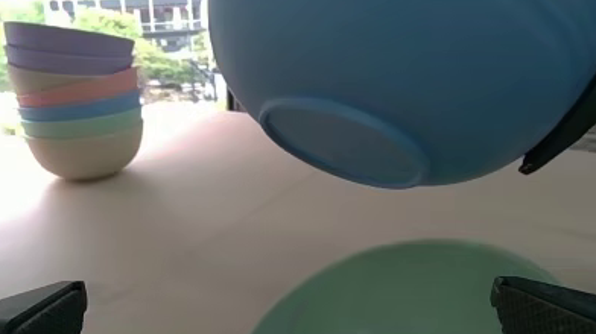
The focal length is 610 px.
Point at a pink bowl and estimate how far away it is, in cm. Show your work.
Pixel: (119, 84)
Edge pixels: (20, 106), (137, 79)
Size in pixels = √((137 − 20)² + (106 − 79)²) = 120 px
Real size ≈ 11.9 cm
Depth = focal length × real size / size in pixels = 610 × 11.9 / 120 = 60.5 cm
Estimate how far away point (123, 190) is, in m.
0.616
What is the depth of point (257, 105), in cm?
23.0
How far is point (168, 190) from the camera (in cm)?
61.0
